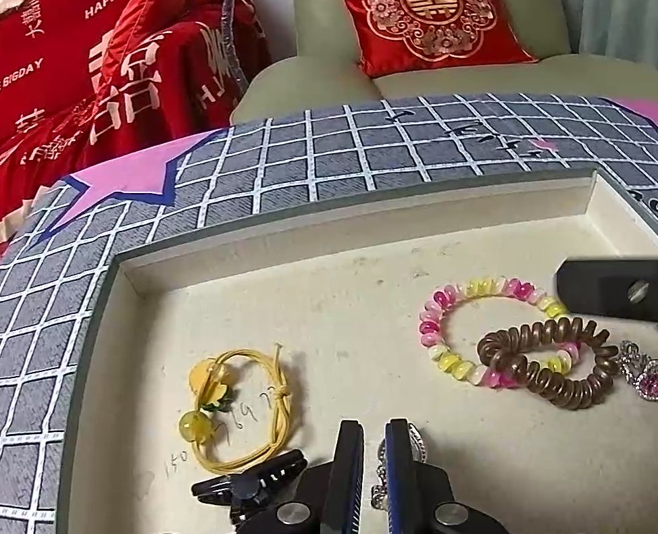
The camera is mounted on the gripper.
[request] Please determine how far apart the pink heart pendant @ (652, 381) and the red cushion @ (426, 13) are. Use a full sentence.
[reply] The Euclidean distance from the pink heart pendant @ (652, 381) to the red cushion @ (426, 13) measures 91.5cm.
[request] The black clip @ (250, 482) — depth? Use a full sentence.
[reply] Seen from the camera, the black clip @ (250, 482) lies at a depth of 12.3cm.
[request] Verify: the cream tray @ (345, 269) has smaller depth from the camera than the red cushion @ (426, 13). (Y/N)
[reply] Y
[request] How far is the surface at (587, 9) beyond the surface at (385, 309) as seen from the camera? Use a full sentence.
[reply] Along the optical axis, the surface at (587, 9) is offset behind the surface at (385, 309) by 70.3cm.
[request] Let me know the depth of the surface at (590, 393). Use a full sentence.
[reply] The estimated depth of the surface at (590, 393) from the camera is 13.5cm.
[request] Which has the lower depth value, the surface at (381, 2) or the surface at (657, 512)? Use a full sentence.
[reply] Between the surface at (381, 2) and the surface at (657, 512), the one that comes first in depth is the surface at (657, 512).
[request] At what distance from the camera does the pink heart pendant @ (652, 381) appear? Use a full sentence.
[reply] Relative to the camera, the pink heart pendant @ (652, 381) sits at a depth of 13.1cm.
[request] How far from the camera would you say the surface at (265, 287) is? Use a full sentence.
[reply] The depth of the surface at (265, 287) is 21.5cm.
